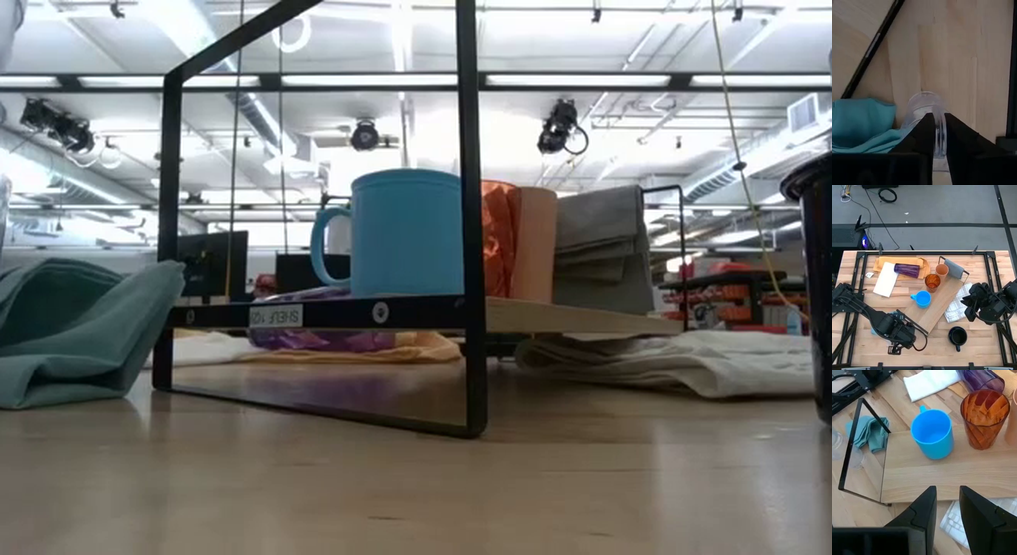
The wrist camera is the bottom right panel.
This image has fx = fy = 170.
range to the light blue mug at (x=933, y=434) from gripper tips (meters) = 0.333
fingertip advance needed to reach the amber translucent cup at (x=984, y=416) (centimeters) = 28.4
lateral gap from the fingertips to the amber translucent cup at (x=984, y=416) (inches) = right: 4.0
